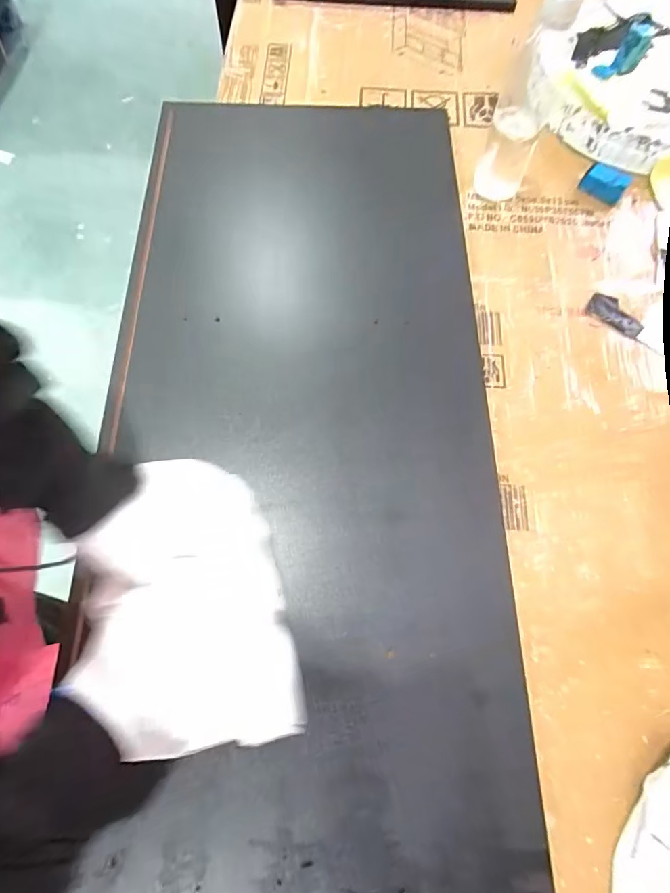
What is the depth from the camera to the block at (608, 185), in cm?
51.9
